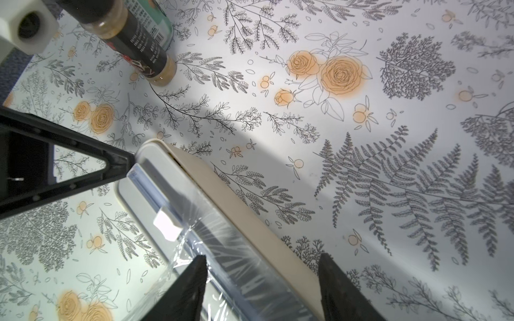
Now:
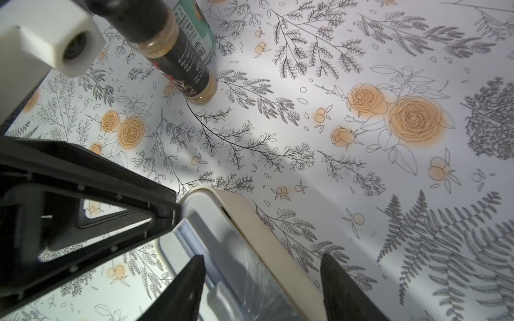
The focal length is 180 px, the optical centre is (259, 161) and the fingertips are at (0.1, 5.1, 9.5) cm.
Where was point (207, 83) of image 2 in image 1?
[165, 64]
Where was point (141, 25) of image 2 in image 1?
[90, 7]
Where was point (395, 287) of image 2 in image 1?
[329, 214]
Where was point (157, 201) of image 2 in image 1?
[110, 149]
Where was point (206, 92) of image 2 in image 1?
[165, 72]
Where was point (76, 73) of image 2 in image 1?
[34, 50]
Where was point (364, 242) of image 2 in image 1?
[304, 181]
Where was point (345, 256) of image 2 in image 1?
[288, 195]
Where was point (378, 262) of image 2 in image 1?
[315, 196]
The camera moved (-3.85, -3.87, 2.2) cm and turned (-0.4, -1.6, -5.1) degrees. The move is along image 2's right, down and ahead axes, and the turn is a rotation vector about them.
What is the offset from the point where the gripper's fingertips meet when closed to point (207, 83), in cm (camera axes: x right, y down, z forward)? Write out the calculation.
In image 1: (165, 64)
Lens distortion: small
With the camera's turn undone = (165, 64) rotated by (0.4, 1.6, 5.1) degrees = (180, 56)
Shift in x = 180 - 207 = -27 px
Pixels from centre = 180 - 259 = -79 px
Depth = (focal length * move right - pixels from centre * move ahead) / shift = (180 * (-3.85) - (-79) * 2.2) / (-27) = (-693 - (-173.8)) / (-27) = -519.2 / (-27) = 19.2 cm
Right of the camera ≈ -5.5 cm
Down from the camera ≈ -7.8 cm
From the fingertips = (right, down, depth) - fingertips = (-5.5, -7.8, 19.2) - (0.1, 5.1, 9.5) = (-5.6, -12.9, 9.7) cm
If I closed now, would that point be between the fingertips? no
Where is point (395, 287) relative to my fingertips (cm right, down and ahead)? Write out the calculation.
In image 1: (329, 214)
Lens distortion: small
With the camera's turn undone = (329, 214) rotated by (0.4, 1.6, 5.1) degrees = (330, 219)
Shift in y = 219 - 287 = -68 px
Pixels from centre = 219 - 161 = 58 px
Depth = (focal length * move down - pixels from centre * move ahead) / shift = (180 * (-3.87) - 58 * 2.2) / (-68) = (-696.6 - 127.6) / (-68) = -824.2 / (-68) = 12.1 cm
Right of the camera ≈ 9.2 cm
Down from the camera ≈ 7.9 cm
From the fingertips = (right, down, depth) - fingertips = (9.2, 7.9, 12.1) - (0.1, 5.1, 9.5) = (9.1, 2.8, 2.6) cm
If I closed now, would that point be between the fingertips? no
